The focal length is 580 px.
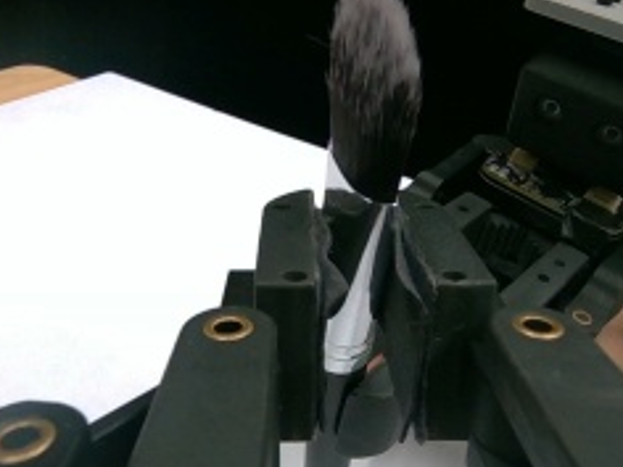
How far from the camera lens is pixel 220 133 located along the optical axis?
1.770 ft

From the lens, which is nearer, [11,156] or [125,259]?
[125,259]

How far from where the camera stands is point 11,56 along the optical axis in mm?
1314

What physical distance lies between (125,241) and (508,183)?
0.252 m

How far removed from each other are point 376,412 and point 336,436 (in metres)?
0.013

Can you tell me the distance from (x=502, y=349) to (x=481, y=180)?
13.4 centimetres

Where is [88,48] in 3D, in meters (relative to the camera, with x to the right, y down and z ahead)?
(-0.466, -0.385, 1.212)

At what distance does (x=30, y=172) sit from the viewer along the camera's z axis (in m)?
0.404

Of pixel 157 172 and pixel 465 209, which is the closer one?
pixel 465 209

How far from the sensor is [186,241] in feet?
1.234

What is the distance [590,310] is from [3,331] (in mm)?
257

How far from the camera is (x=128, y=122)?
20.16 inches

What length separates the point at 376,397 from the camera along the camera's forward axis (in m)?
0.105

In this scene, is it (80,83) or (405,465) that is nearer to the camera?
(405,465)

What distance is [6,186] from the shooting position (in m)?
0.384

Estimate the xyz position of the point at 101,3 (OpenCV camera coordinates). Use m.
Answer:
(-0.415, -0.454, 1.153)

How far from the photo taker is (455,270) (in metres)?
0.081

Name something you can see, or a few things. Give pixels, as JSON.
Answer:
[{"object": "makeup brush", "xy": [376, 83]}]
